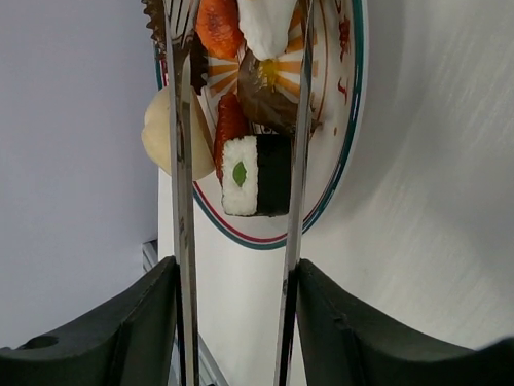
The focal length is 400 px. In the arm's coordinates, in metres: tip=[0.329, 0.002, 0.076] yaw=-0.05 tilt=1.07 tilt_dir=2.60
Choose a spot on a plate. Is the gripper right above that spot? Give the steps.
Plate: pixel (339, 3)
Going straight down, the gripper lands at: (366, 229)
Gap right in the image ≈ -0.017 m
Gap up in the image ≈ 0.090 m
Image right, in the arm's axes = (cos(yaw), sin(yaw)) = (cos(-0.05), sin(-0.05)) = (0.999, -0.050)
Image up, in the arm's axes = (-sin(yaw), cos(yaw)) = (0.050, 0.999)
Move = gap right · image right + gap up · image up = -0.017 · (0.999, -0.050) + 0.090 · (0.050, 0.999) = (-0.012, 0.091) m
Goal = tip + move = (0.329, 0.002) + (-0.012, 0.091) = (0.317, 0.093) m
Length of the move = √((-0.012)² + 0.091²) = 0.092 m
Lined up (within 0.02 m)? 0.092 ≥ 0.02, so no
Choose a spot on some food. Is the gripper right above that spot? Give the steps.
Food: pixel (156, 116)
Going straight down, the gripper lands at: (366, 229)
Gap right in the image ≈ -0.119 m
Gap up in the image ≈ 0.034 m
Image right, in the arm's axes = (cos(yaw), sin(yaw)) = (cos(-0.05), sin(-0.05)) = (0.999, -0.050)
Image up, in the arm's axes = (-sin(yaw), cos(yaw)) = (0.050, 0.999)
Move = gap right · image right + gap up · image up = -0.119 · (0.999, -0.050) + 0.034 · (0.050, 0.999) = (-0.117, 0.040) m
Goal = tip + move = (0.329, 0.002) + (-0.117, 0.040) = (0.212, 0.042) m
Length of the move = √((-0.117)² + 0.040²) = 0.124 m
Lined up (within 0.02 m)? 0.124 ≥ 0.02, so no
